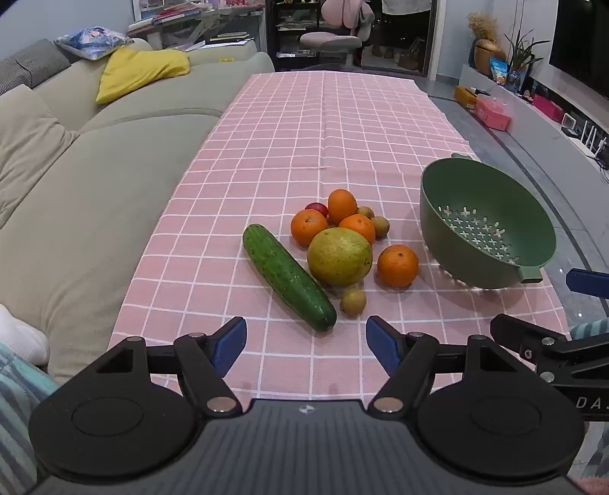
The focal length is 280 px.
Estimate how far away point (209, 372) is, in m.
0.073
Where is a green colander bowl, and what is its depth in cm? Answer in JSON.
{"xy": [487, 231], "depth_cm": 36.3}
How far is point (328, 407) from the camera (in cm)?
6.1
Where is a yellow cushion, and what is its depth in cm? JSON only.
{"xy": [129, 69], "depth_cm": 86.6}
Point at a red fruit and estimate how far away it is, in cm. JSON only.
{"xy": [320, 206], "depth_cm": 35.9}
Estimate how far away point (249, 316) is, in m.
0.285
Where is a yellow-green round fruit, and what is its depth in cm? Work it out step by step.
Pixel: (339, 255)
Opposite edges: (307, 256), (372, 256)
Apparent span = 372 − 307 = 65 px
Actual span ≈ 6.4 cm
Distance from the camera = focal length × actual span / apparent span = 280 × 6.4 / 65 = 27.6 cm
